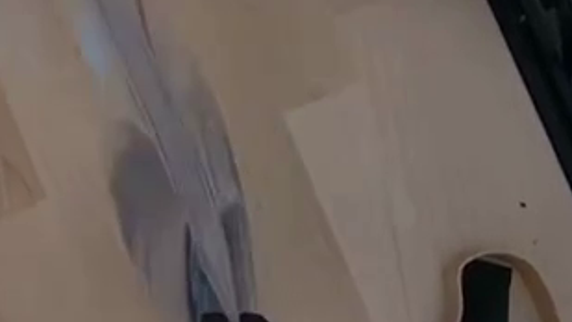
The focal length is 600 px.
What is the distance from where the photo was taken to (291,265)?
12.03 inches

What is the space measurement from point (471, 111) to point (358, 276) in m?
0.10

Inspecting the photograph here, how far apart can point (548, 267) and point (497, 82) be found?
0.10 m

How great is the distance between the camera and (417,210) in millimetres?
316

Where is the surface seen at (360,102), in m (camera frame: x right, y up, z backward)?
(0.036, 0.028, -0.320)

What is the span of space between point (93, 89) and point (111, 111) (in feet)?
0.05

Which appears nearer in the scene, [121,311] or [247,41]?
[121,311]

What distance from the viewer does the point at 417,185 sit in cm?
31.8

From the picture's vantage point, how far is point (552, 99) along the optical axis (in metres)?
0.33

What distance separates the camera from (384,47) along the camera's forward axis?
12.78 inches

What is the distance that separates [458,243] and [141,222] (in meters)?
0.16

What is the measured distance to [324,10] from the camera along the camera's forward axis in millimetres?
323

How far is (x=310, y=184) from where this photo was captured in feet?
1.02

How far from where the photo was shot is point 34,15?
12.09 inches

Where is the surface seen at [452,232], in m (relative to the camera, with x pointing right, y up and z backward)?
(0.082, -0.037, -0.317)

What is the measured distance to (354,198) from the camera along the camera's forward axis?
0.31 m

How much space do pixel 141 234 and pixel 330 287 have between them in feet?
0.33

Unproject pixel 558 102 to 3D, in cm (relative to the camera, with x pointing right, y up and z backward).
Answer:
(13.4, 2.7, -33.1)

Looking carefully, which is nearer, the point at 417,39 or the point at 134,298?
the point at 134,298

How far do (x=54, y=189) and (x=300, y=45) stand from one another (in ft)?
0.48

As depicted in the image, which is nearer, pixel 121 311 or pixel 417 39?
pixel 121 311
